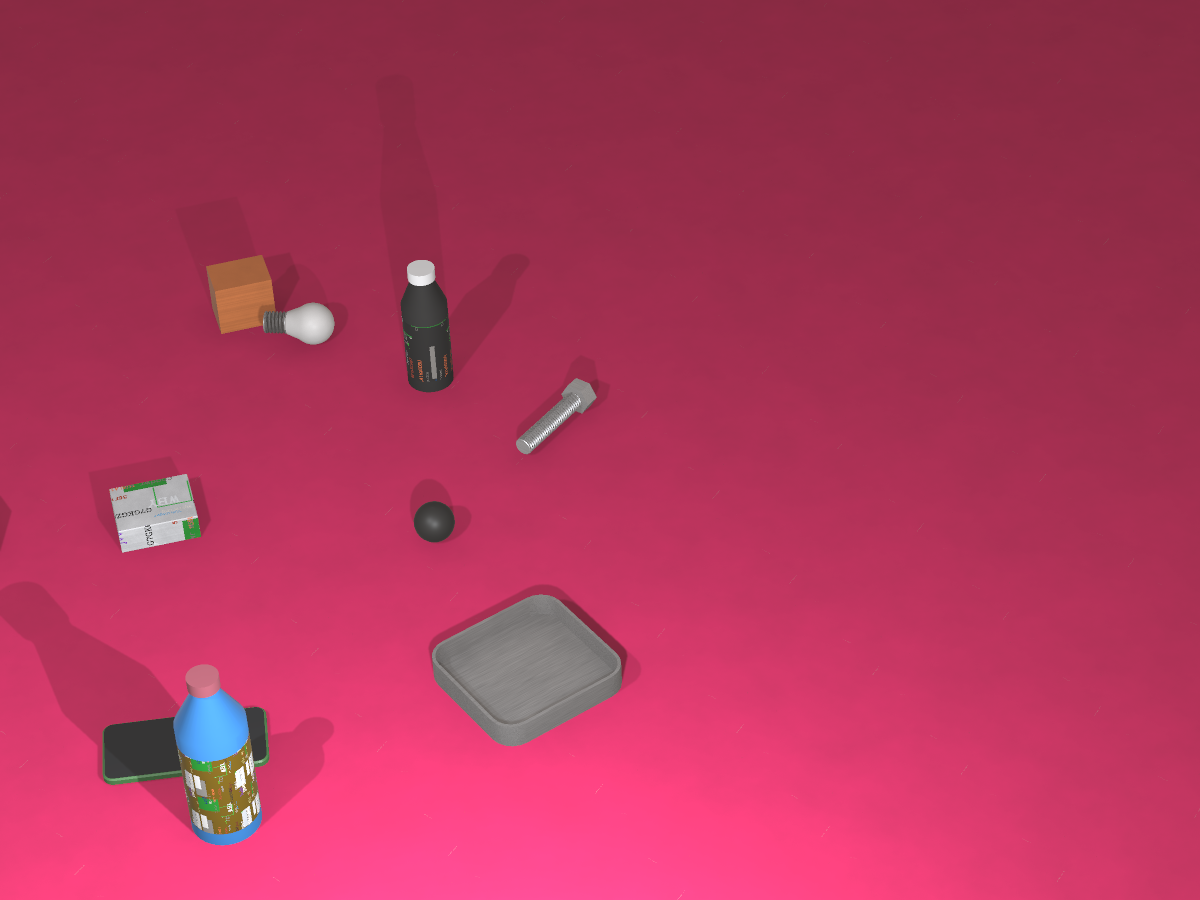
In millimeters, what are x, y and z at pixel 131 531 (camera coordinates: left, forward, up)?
(486, 2978, -85)

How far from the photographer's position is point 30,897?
2.63 meters

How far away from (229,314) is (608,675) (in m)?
0.72

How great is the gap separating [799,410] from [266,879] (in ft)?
2.77

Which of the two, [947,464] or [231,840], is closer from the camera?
[231,840]

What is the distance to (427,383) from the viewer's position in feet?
10.41

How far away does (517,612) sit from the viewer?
287.8cm

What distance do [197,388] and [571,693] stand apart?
0.65 m

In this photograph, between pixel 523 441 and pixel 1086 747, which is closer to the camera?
pixel 1086 747

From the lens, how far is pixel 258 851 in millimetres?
2666

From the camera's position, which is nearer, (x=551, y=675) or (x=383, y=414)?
(x=551, y=675)

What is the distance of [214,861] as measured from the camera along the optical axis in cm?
265.9

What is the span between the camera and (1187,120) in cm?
353.9

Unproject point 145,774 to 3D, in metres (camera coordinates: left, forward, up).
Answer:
(0.433, 2.736, -0.309)

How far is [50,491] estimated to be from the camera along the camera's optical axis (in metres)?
3.07

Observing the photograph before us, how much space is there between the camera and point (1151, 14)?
3.73m

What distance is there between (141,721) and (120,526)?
0.884 ft
